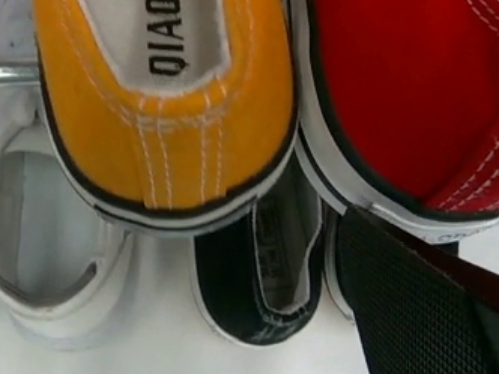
Operator: If this image is rotated 90 degrees clockwise, would the red shoe seen at (471, 20) end up above or below the gripper?
Robot: below
Operator: Taking max over x of the image's centre point and the red shoe seen at (471, 20), which would be picked, the object or the centre?
Robot: the object
